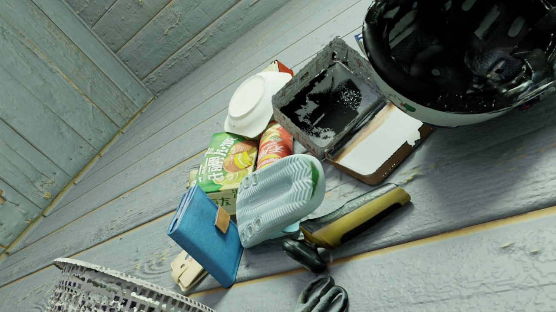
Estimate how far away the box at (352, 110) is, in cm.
65.7
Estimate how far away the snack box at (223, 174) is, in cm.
81.3
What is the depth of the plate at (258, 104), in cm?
85.7
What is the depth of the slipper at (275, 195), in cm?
57.6
